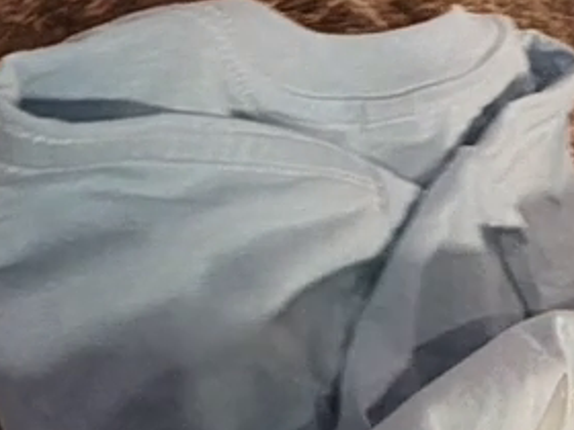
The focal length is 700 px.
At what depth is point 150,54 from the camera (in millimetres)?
148

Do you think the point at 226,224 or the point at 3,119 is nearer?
the point at 3,119

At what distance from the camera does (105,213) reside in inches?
5.45

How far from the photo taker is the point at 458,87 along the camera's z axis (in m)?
0.210

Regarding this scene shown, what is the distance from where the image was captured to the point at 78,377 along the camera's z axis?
127 mm

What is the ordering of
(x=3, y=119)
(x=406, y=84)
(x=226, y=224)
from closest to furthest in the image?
(x=3, y=119), (x=226, y=224), (x=406, y=84)

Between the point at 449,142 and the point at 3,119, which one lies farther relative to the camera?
the point at 449,142

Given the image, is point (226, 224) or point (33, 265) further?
point (226, 224)

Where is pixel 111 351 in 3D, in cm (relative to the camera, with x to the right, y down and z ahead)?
(-3.4, 2.6, 13.2)

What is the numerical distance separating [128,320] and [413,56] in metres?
0.118

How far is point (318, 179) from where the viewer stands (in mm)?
171

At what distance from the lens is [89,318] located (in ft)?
0.430

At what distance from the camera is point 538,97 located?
0.782ft

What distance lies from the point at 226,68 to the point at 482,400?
0.308 ft

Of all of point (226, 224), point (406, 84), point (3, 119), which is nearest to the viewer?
point (3, 119)

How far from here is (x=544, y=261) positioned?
22.7 cm

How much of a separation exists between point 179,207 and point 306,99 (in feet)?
0.159

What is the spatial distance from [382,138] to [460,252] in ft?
0.126

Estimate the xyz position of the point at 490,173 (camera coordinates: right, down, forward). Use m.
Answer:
(0.063, -0.014, 0.213)

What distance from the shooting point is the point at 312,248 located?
0.164 m

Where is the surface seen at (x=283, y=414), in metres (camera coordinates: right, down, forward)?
(0.000, 0.042, 0.145)

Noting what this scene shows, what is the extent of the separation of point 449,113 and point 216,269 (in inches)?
3.75

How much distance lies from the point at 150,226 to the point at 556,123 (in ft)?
0.571
